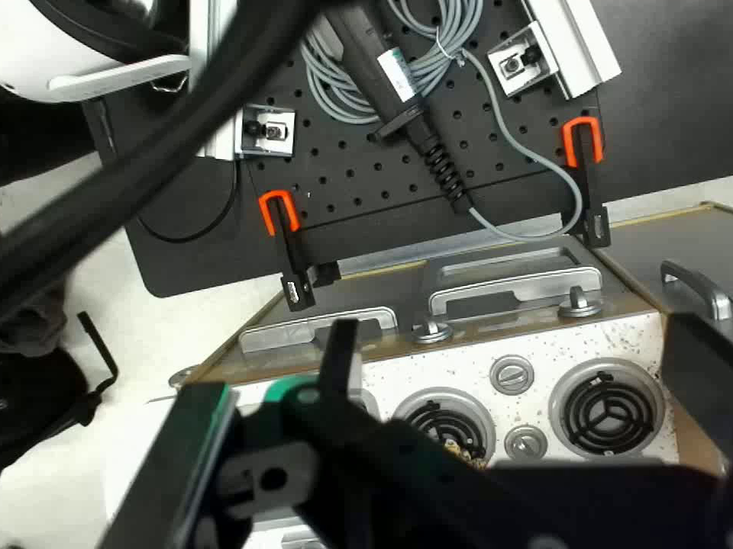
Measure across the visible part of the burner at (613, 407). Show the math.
Actual size ~ 13.3 cm
Edges: (550, 411), (664, 404)
Apparent size = sqrt((664 - 550)**2 + (411 - 404)**2) = 114 px
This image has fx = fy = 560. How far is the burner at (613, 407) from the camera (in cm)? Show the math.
Distance = focal length * actual size / apparent size = 560 * 13.3 / 114 = 65.3 cm
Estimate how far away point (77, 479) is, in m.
1.519
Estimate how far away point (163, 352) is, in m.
1.410
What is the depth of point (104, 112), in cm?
53.3
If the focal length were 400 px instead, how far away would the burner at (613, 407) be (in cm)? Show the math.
Distance = focal length * actual size / apparent size = 400 * 13.3 / 114 = 46.7 cm
